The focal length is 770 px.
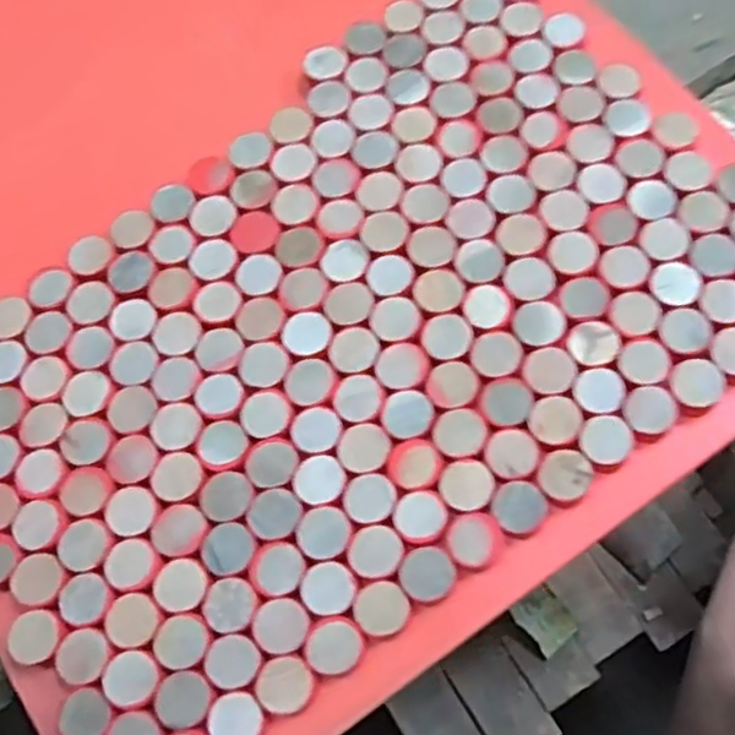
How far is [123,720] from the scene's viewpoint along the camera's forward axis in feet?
1.01

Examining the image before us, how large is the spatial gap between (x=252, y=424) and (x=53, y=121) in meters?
0.21

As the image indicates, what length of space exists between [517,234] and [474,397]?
8.1 cm

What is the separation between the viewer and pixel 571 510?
1.002 feet

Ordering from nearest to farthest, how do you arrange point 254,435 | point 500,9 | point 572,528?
point 572,528 < point 254,435 < point 500,9

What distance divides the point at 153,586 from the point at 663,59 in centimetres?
34.7

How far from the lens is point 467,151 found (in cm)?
38.1

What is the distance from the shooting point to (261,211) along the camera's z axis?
394 mm

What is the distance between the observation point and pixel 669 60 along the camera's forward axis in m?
0.39

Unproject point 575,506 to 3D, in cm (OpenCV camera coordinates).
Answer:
(8.7, 5.8, 30.5)

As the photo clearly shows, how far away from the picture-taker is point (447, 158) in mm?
382

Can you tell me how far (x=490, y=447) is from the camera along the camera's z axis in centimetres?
31.6

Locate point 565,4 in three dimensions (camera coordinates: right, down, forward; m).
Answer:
(0.106, -0.182, 0.414)

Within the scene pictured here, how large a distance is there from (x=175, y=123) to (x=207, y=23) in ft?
0.23

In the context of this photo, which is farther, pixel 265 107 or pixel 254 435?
pixel 265 107

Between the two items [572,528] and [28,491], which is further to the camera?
[28,491]

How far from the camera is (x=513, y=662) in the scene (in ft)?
1.91

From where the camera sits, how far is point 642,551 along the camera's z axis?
58.8 centimetres

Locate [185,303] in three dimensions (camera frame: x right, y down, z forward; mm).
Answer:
(-77, -25, 382)

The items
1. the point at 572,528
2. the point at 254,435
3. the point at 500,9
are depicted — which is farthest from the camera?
the point at 500,9

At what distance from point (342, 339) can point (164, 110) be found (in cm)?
17.0

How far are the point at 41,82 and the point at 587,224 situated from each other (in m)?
0.30
